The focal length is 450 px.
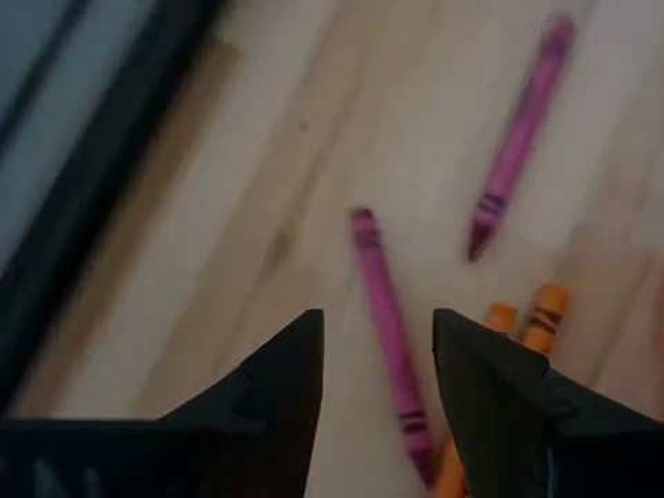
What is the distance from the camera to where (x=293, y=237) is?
0.541 ft

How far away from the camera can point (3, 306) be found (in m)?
0.157

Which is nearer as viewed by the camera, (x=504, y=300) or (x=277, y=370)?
(x=277, y=370)

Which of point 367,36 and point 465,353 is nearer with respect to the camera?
point 465,353

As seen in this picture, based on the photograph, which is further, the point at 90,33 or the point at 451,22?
the point at 90,33

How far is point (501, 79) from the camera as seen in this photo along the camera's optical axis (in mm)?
162

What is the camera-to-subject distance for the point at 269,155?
172 millimetres

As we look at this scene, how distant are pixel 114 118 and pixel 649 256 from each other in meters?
0.191

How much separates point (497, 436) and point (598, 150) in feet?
0.401

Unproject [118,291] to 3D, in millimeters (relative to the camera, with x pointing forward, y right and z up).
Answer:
(173, -81, -16)

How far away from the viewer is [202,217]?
0.565ft

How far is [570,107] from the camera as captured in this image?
15.6cm

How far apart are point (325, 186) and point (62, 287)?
0.341ft

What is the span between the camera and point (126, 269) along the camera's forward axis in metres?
0.174

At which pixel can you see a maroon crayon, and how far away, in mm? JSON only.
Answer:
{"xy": [388, 325], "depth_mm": 151}

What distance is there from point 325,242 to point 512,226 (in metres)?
0.065

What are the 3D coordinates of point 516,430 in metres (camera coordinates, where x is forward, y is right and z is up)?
(0.066, 0.028, -0.027)

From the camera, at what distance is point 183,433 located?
0.034 m
